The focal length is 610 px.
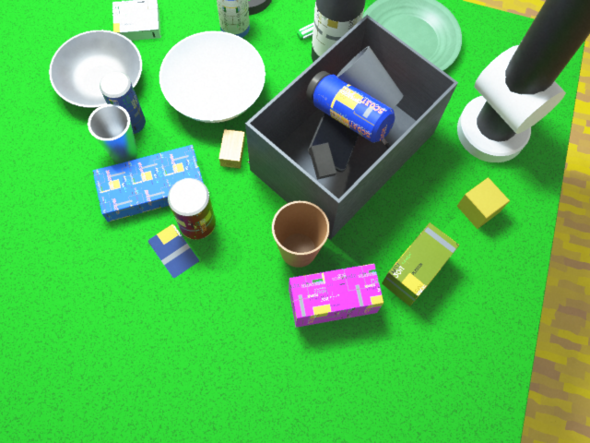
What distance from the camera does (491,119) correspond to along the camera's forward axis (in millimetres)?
1082

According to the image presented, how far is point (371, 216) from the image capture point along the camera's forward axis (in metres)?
1.105

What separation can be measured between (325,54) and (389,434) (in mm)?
629

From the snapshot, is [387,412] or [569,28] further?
[387,412]

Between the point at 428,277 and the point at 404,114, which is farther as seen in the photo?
the point at 404,114

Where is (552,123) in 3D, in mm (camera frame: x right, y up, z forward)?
(502, 191, 1186)

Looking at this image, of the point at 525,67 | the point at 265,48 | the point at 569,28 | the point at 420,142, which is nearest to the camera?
the point at 569,28

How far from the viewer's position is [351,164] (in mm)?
1138

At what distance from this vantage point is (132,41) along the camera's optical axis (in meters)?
1.229

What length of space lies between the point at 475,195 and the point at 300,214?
31.0 cm

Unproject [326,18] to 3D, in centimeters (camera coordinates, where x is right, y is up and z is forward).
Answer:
(5.6, 35.6, 107.2)

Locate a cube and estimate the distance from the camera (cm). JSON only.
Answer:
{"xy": [482, 203], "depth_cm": 105.9}

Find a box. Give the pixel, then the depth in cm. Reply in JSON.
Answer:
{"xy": [419, 264], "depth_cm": 99.9}

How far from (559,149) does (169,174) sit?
0.736 metres

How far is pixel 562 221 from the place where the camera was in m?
1.796

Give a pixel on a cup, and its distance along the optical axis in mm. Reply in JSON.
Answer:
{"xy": [371, 77], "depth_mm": 984}

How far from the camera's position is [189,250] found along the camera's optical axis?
1.072 metres

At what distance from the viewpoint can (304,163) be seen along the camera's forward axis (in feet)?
3.729

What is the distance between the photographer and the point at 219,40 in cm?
117.6

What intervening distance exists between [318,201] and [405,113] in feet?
1.033
